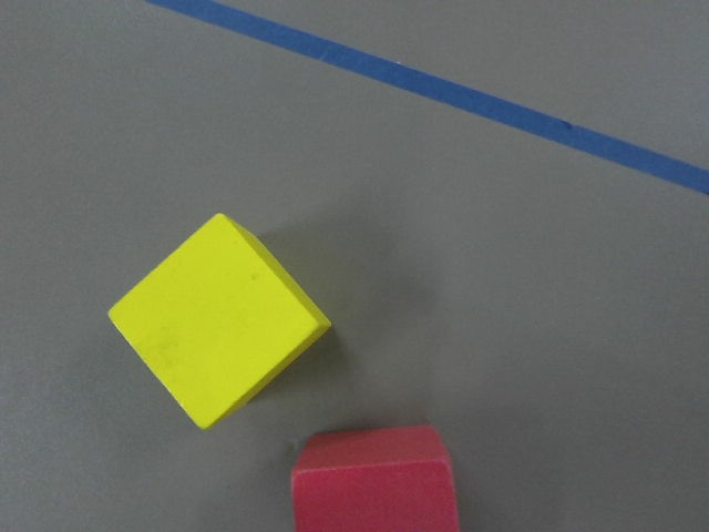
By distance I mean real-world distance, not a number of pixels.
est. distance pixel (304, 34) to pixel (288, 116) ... 3.8 cm
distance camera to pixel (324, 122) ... 22.1 cm
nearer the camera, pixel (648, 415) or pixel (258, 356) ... Pixel (258, 356)
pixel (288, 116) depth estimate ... 22.2 cm
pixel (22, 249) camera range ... 22.1 cm
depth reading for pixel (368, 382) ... 20.9 cm
